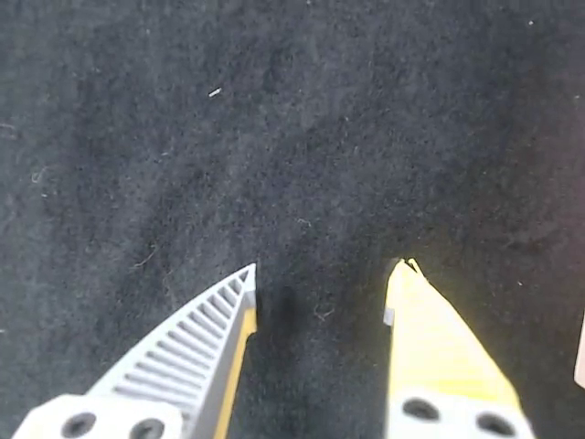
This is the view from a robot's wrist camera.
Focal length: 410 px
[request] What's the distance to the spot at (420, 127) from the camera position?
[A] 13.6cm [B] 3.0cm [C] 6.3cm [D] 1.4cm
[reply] [A] 13.6cm
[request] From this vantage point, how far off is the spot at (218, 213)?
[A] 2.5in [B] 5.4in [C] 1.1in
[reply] [B] 5.4in
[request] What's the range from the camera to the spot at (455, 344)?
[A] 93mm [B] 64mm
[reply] [A] 93mm
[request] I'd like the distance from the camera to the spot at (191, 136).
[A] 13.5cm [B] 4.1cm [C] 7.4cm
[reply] [A] 13.5cm
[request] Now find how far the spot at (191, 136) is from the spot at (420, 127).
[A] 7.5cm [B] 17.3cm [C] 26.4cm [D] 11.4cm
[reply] [A] 7.5cm
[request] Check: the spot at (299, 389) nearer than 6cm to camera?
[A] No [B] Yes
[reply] [A] No
